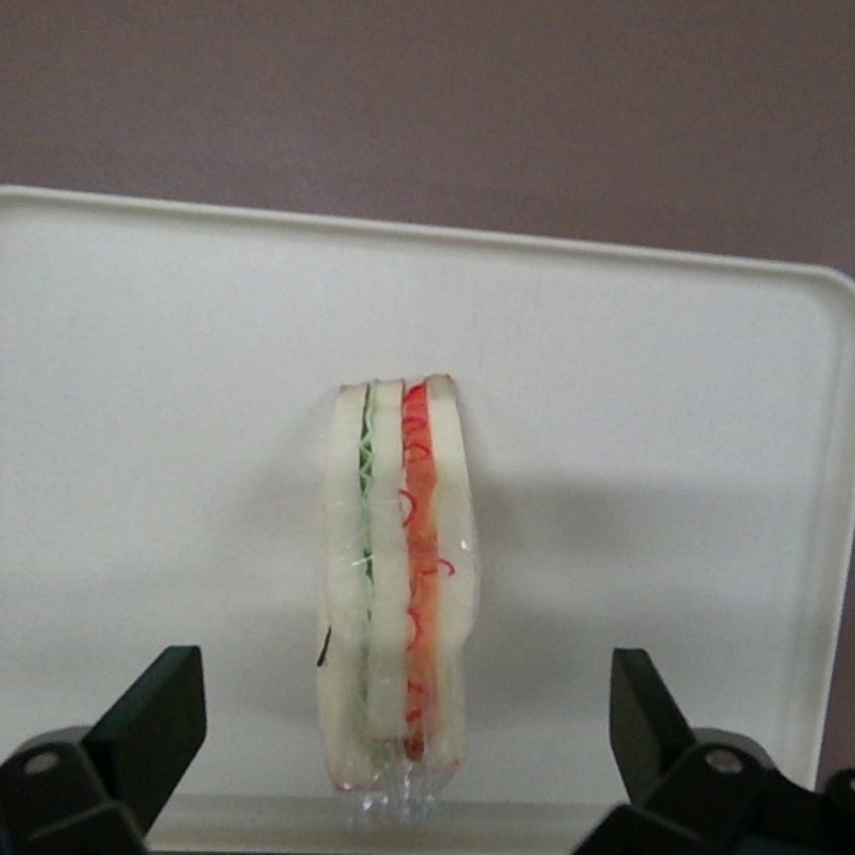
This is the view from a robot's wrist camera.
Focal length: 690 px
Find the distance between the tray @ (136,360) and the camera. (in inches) 10.8
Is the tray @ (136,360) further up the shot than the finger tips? yes
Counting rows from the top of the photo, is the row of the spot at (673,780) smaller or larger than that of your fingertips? larger
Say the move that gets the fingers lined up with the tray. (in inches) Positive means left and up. 4.6, 2.5
